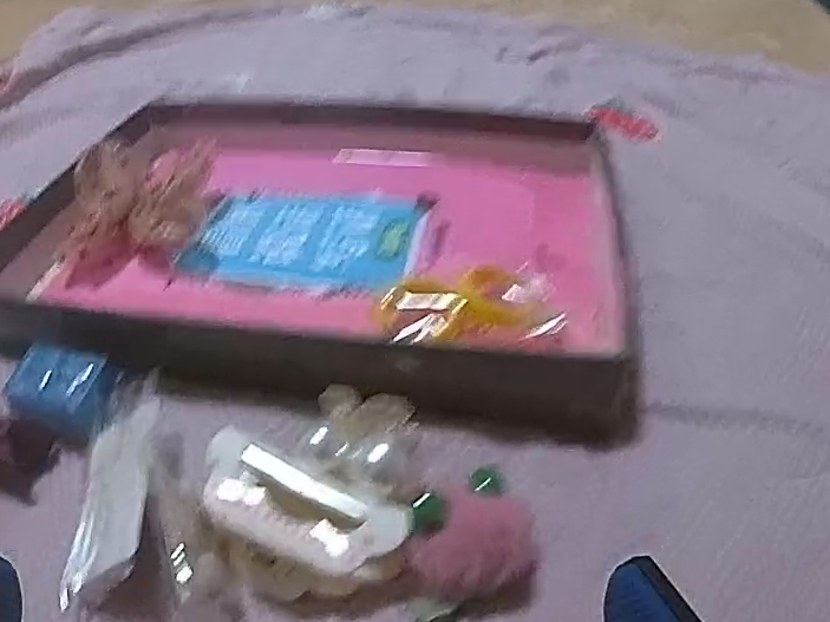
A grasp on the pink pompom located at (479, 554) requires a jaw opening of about 4 centimetres.
